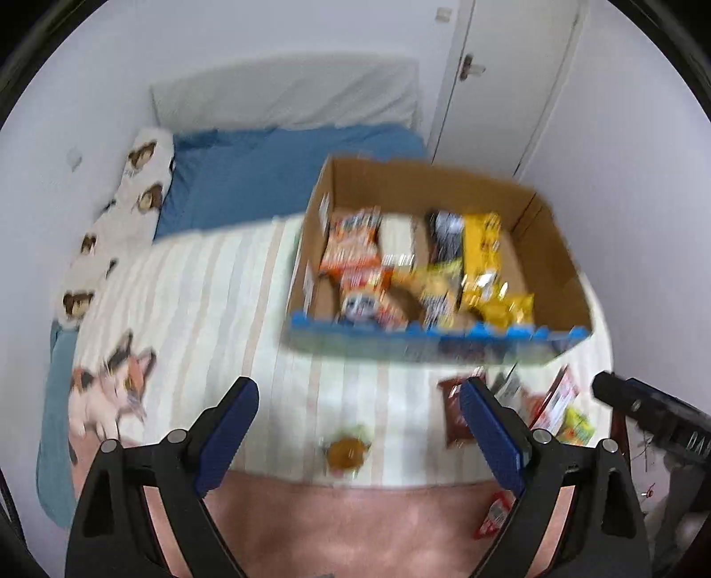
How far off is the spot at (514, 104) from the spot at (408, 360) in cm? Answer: 165.5 cm
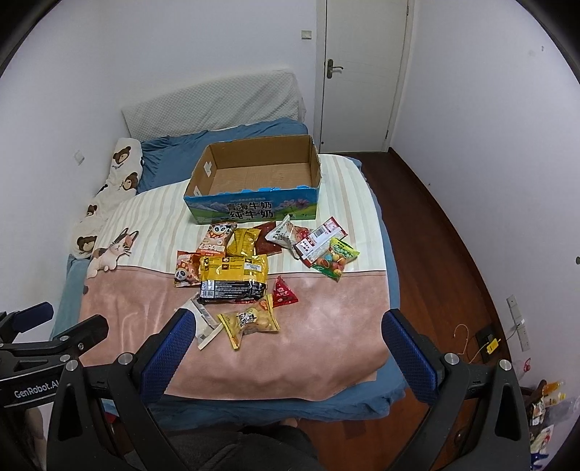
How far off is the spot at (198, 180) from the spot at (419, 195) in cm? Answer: 156.3 cm
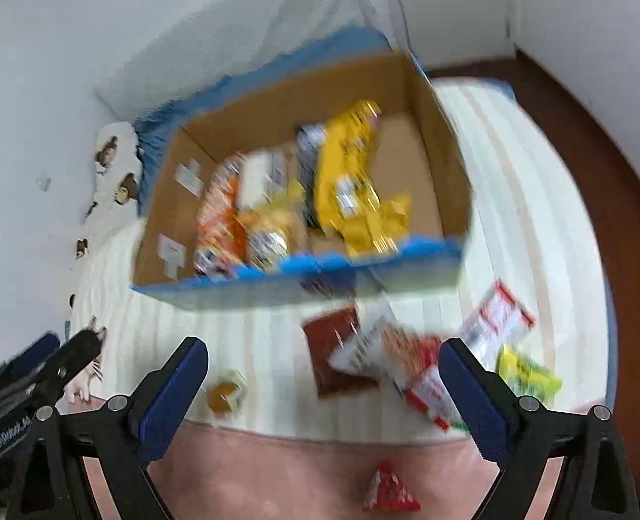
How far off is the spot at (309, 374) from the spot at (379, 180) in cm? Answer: 19.7 cm
